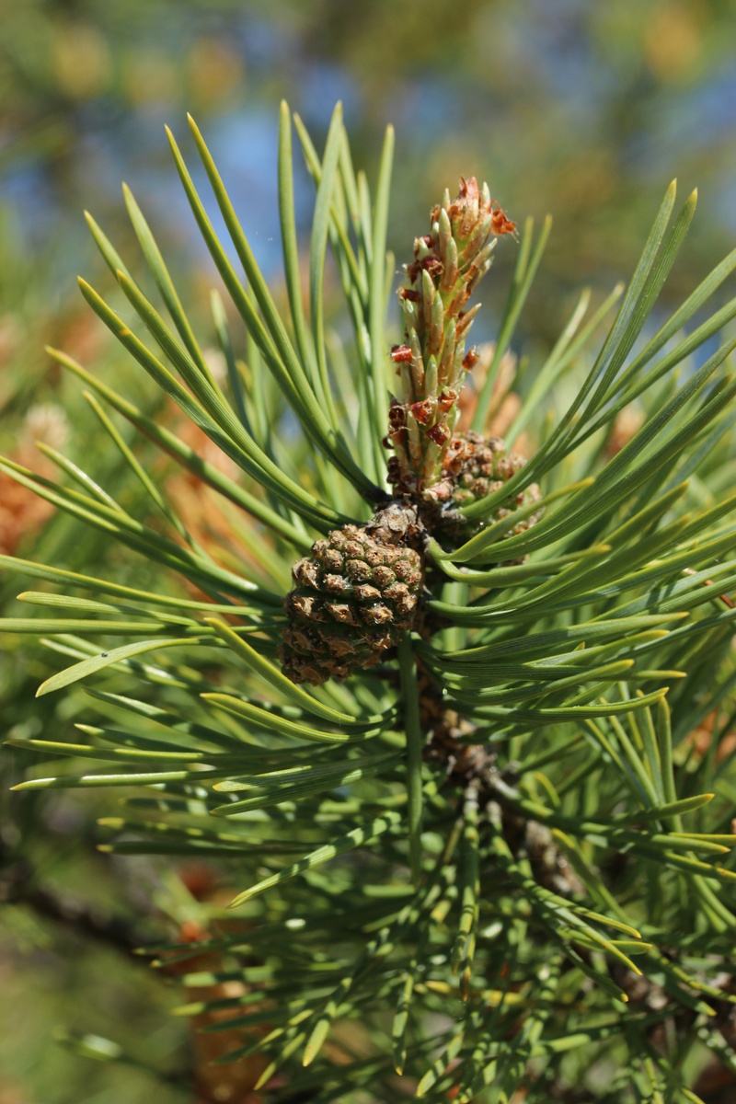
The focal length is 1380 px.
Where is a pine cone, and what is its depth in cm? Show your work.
Location: (352, 596)
Opposite edges: (294, 680), (411, 510)
Size in the image = √((411 − 294)² + (680 − 510)²) = 206 px
Physical size ≈ 2.4 cm
Depth = focal length × physical size / size in the image = 1380 × 2.4 / 206 = 16.1 cm
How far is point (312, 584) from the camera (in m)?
0.160
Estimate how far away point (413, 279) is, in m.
0.166
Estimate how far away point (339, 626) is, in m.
0.160
